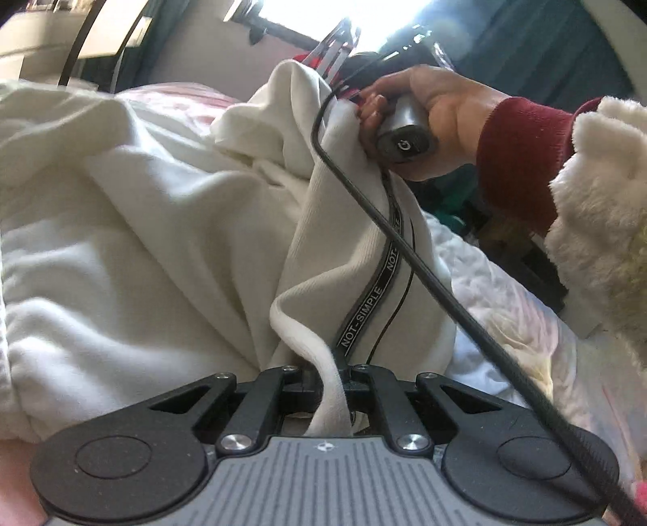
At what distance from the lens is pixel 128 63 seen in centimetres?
105.1

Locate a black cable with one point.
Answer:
(404, 243)

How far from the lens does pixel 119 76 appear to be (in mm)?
1063

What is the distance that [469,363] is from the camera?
0.330 meters

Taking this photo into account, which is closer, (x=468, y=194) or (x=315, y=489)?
(x=315, y=489)

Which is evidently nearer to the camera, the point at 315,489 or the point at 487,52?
the point at 315,489

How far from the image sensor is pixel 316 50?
2.901ft

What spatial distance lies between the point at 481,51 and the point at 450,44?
0.185 m

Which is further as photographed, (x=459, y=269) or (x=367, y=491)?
(x=459, y=269)

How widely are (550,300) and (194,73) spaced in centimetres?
239.9

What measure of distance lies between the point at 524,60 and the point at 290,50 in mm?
1317

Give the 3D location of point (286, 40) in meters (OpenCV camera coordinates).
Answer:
(-0.222, -1.319, 1.231)

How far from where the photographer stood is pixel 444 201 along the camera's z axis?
1.295m

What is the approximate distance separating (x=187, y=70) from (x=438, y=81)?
70.82 inches

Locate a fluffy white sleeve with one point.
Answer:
[599,227]

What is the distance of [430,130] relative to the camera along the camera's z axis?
0.183 meters

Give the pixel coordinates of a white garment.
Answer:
[170, 227]

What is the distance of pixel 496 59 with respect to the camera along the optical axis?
1078mm

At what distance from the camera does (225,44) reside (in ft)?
4.009

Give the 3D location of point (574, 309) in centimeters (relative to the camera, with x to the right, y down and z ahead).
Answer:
(140.3, 15.1, 127.3)
